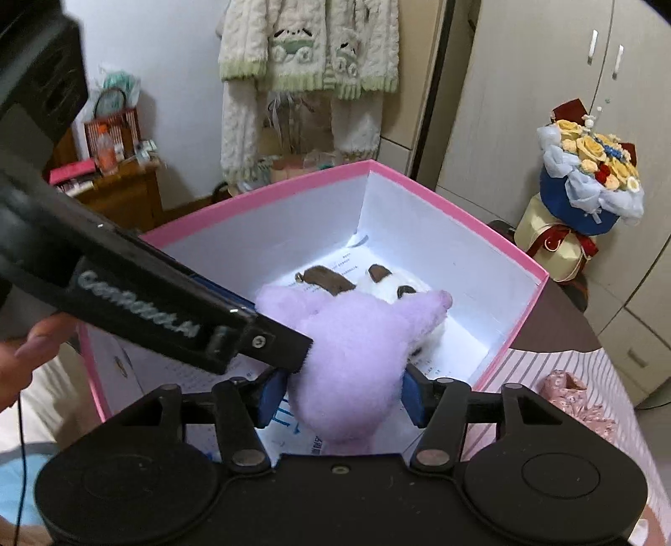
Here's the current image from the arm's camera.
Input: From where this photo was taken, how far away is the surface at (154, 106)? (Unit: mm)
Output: around 963 millimeters
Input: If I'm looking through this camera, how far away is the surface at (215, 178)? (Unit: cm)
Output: around 143.1 centimeters
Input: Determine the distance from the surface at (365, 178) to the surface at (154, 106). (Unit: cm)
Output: around 123.9 centimeters
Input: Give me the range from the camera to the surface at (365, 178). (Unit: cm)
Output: around 30.6 centimeters
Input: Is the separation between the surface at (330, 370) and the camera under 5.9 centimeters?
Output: no
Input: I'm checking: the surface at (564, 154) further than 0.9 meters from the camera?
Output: no
